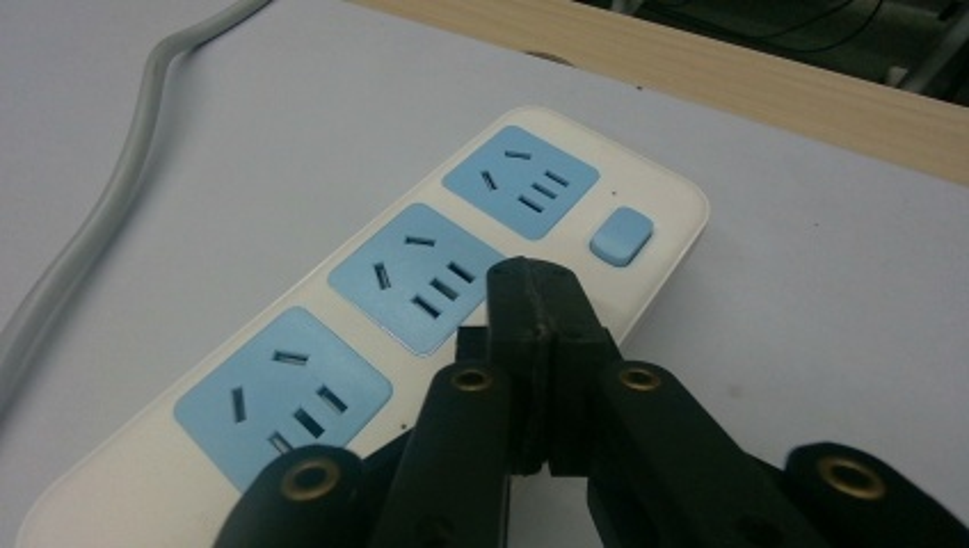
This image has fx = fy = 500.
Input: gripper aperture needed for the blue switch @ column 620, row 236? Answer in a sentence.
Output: For the blue switch @ column 620, row 236, the width is 1.2 centimetres.
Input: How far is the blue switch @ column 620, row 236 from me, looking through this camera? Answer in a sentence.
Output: Relative to the camera, the blue switch @ column 620, row 236 sits at a depth of 12.9 centimetres.
